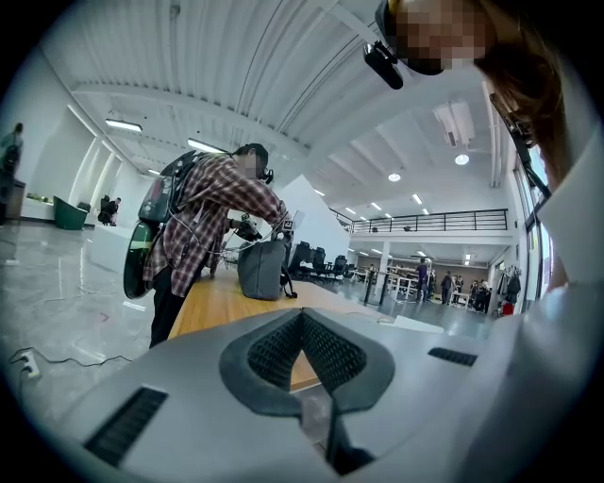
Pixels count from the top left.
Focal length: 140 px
what's the real distance the plaid shirt at (203, 217) to the spot at pixel (215, 196)
Measure in metres. Leave out the unit.
Answer: 0.12
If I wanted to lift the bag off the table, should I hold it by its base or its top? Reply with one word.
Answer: Top
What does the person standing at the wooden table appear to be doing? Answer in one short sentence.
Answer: They appear to be handling a dark bag on the table.
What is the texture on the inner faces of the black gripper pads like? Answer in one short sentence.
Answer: The inner faces have a bumpy, grid-like texture.
Could you estimate how far the plaid shirt at (203, 217) is from the camera? Measure in metres. Leave out the unit.
Answer: 0.55
Is it the spot at pixel (288, 154) or the spot at pixel (328, 261) that's farther from the camera?
Answer: spot at pixel (328, 261)
